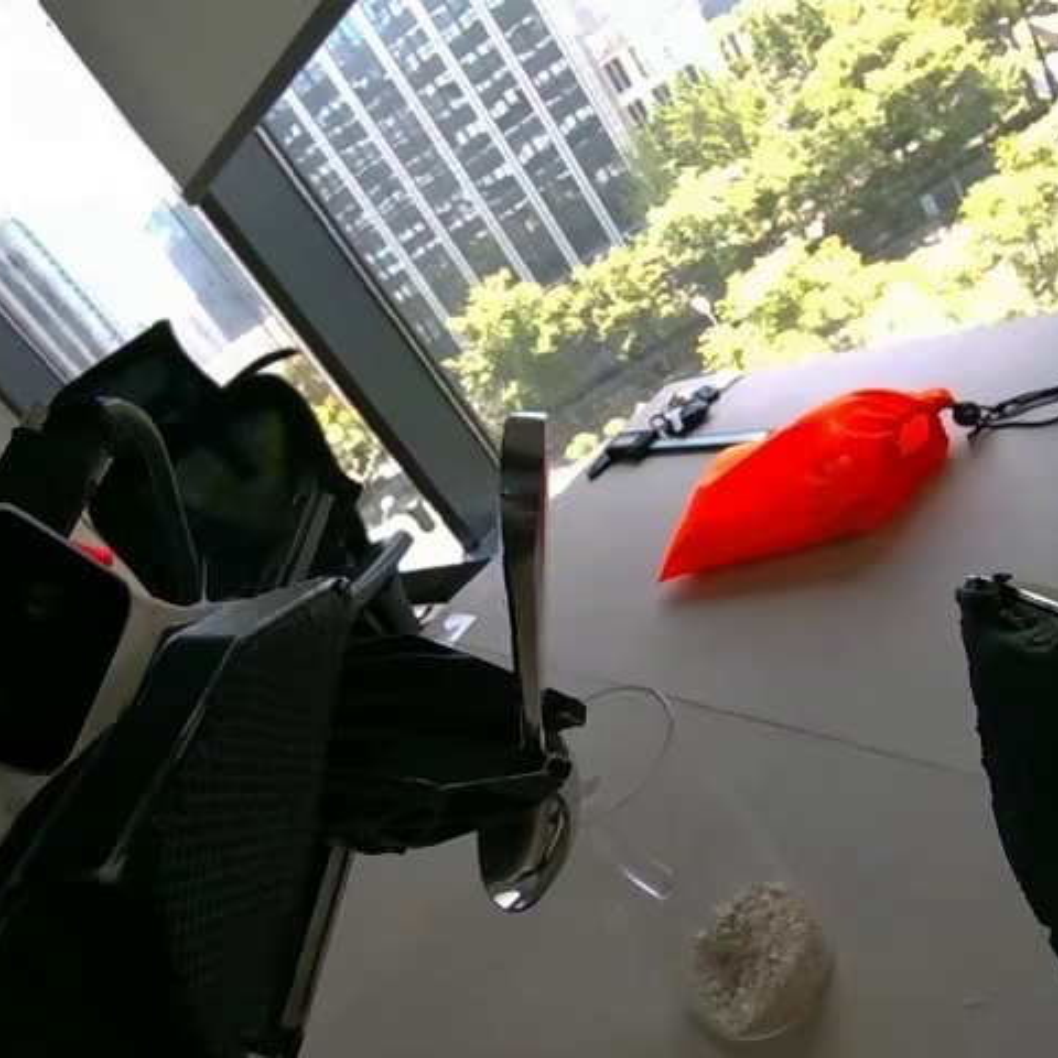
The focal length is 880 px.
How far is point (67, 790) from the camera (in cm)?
6.2
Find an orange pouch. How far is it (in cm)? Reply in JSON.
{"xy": [821, 472], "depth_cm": 52.9}
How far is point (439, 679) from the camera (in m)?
0.158
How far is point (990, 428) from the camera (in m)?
0.551
